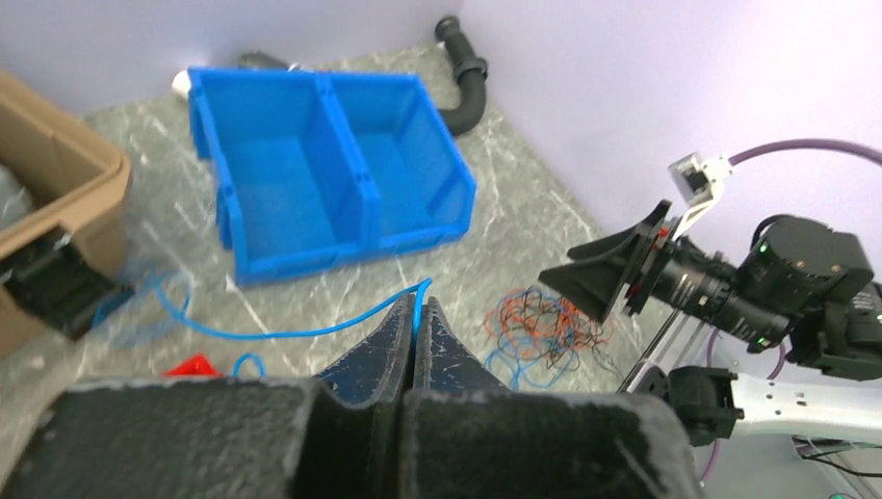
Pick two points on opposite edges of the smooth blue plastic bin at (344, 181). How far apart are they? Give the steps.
Physical span ≈ 24.7 cm
Opposite edges: (315, 73), (355, 261)
Apparent span = √((355 − 315)² + (261 − 73)²) = 192 px
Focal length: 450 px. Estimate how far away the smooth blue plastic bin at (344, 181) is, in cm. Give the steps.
Depth = focal length × physical span / apparent span = 450 × 24.7 / 192 = 57.9 cm
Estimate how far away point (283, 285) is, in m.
0.537
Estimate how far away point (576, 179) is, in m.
0.870
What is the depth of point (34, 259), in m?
0.308
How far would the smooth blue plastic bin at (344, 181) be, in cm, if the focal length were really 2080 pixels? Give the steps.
Depth = focal length × physical span / apparent span = 2080 × 24.7 / 192 = 267.6 cm
